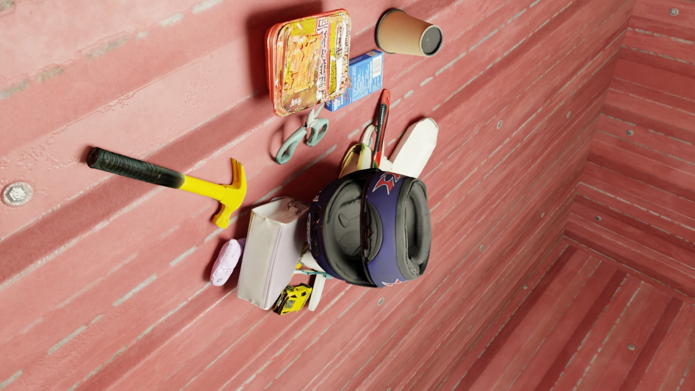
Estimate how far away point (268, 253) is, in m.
0.99
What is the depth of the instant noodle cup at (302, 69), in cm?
87.6
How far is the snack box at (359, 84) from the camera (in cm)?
104.4
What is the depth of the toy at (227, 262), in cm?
99.2
